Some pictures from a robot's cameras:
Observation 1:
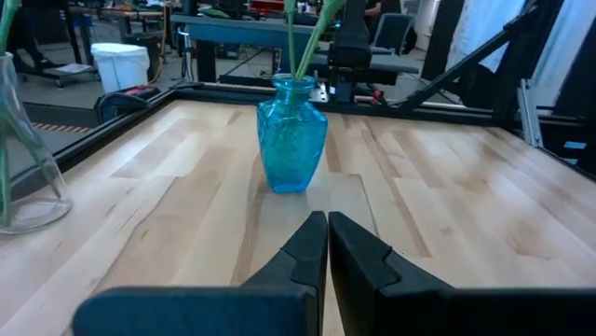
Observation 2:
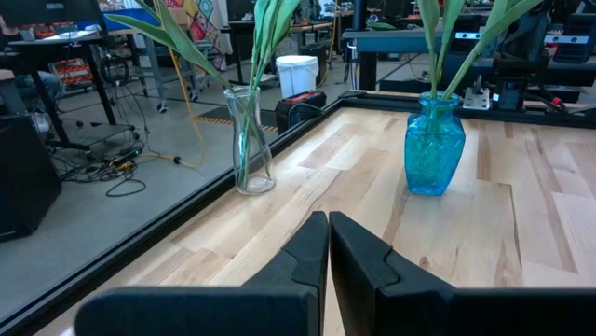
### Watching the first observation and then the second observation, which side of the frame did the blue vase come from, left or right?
Left.

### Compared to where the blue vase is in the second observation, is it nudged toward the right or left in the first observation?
Left.

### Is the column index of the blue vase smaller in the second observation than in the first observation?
No.

